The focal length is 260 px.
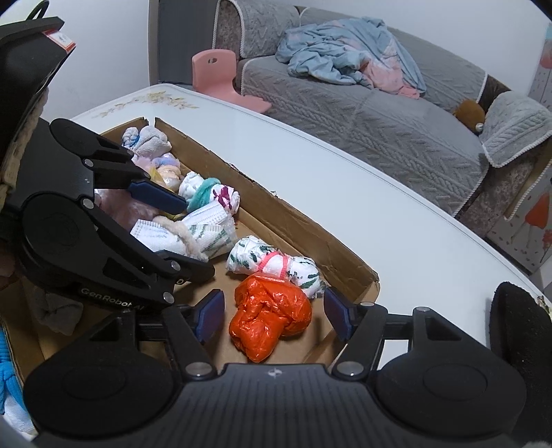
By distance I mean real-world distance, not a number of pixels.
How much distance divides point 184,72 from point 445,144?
2064 mm

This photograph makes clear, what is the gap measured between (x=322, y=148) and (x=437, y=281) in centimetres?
24.9

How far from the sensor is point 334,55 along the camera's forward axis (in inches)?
35.87

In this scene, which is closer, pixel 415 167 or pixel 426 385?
pixel 426 385

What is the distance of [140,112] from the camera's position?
39.6cm

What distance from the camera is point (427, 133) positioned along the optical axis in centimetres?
79.0

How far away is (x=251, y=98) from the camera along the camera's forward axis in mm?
1089

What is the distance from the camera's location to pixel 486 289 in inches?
9.01

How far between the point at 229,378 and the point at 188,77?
7.836 ft

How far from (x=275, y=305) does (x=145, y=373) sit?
106 mm

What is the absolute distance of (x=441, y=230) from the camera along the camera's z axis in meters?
0.285

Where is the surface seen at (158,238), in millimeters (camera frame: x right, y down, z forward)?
(-80, 2, 164)

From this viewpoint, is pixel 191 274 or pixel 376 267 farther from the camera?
pixel 376 267

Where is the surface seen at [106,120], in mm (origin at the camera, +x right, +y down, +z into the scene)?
(-316, -215, 370)

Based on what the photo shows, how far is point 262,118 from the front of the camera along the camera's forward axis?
0.409 metres

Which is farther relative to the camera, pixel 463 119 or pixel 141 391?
pixel 463 119

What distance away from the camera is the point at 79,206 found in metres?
0.104
